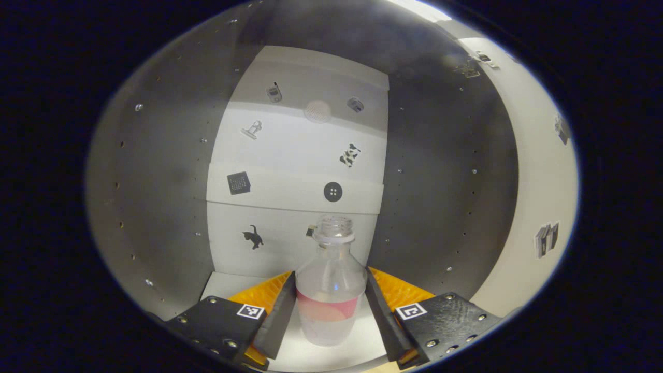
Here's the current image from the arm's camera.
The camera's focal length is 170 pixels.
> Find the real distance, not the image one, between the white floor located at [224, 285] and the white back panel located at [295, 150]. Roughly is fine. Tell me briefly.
Straight line: 33 cm.
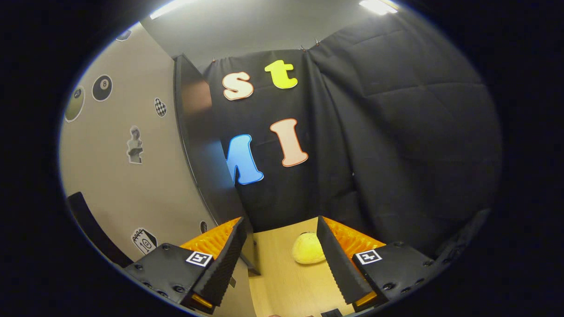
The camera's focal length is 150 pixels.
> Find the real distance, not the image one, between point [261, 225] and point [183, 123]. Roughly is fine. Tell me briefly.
Straight line: 82 cm.
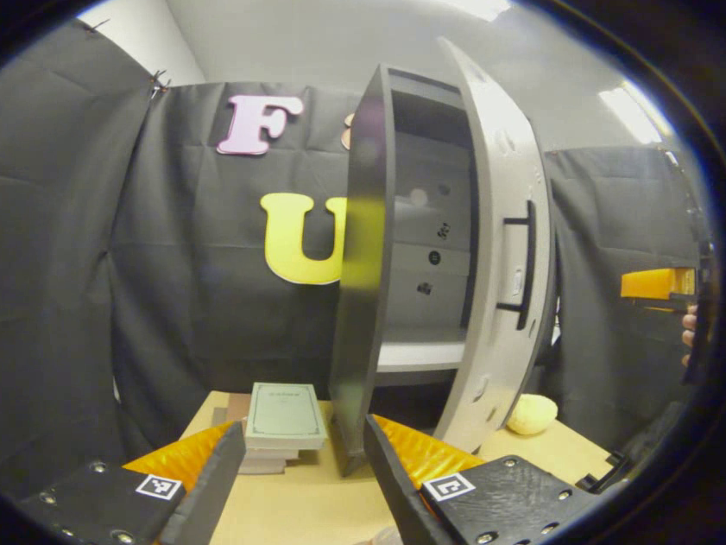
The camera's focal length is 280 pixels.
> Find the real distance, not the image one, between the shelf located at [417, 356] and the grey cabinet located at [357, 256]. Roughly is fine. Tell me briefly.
Straight line: 25 cm.
